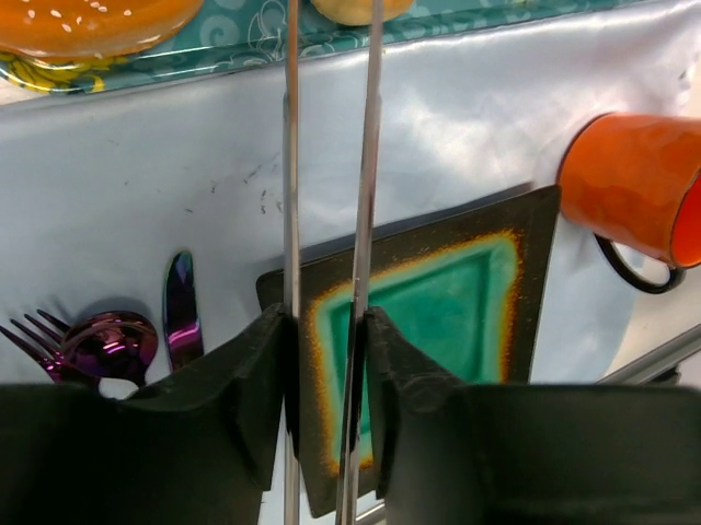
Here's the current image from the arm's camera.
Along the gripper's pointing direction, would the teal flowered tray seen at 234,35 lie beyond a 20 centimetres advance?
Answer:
nope
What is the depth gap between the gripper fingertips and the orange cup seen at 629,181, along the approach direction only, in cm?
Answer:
roughly 12.5 centimetres
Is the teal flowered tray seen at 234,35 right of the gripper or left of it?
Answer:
left
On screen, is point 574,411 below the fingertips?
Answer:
yep
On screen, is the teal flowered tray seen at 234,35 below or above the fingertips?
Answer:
above
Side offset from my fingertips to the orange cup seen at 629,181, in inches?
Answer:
right 7.1 inches
